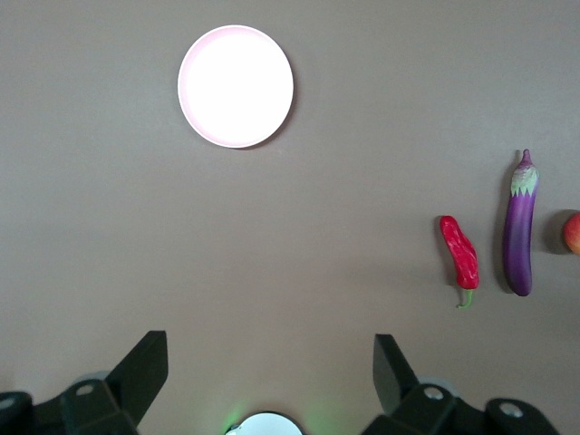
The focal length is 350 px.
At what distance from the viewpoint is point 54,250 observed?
0.694m

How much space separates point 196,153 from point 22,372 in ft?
2.019

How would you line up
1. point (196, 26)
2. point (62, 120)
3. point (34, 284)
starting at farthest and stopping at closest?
1. point (34, 284)
2. point (62, 120)
3. point (196, 26)

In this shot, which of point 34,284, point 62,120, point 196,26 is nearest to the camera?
point 196,26

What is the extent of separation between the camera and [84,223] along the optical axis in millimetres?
678

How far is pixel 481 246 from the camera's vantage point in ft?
2.044

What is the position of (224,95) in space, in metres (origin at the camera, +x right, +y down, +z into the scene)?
(-0.118, -0.217, 0.604)

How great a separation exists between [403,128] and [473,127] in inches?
4.57

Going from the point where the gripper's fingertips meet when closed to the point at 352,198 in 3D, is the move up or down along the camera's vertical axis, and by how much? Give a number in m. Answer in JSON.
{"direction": "up", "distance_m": 0.102}

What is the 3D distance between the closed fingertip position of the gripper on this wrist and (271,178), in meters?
0.489

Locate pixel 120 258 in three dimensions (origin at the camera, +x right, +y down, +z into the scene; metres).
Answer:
(-0.339, 0.073, 0.685)

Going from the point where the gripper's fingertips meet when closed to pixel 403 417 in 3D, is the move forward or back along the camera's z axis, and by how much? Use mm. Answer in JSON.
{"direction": "back", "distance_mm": 74}

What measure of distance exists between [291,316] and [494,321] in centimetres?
37.6

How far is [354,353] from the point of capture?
0.677 m

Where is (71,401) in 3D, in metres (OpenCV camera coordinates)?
(-0.063, 0.051, 0.100)

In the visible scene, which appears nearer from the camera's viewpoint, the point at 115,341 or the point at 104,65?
the point at 104,65

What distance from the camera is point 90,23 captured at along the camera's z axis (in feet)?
2.012

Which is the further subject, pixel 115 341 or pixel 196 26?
pixel 115 341

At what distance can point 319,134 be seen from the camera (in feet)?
2.008

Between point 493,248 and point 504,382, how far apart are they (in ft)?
0.868

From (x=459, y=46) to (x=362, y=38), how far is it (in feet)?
0.524

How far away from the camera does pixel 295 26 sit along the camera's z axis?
58.5 centimetres

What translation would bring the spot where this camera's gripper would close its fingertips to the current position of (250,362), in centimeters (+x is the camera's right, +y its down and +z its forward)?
(-7.4, 21.8, 53.5)

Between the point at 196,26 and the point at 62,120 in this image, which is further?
the point at 62,120

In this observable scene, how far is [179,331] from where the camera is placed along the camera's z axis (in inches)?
27.59

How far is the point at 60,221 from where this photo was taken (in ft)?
2.240

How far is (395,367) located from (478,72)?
60.4 cm
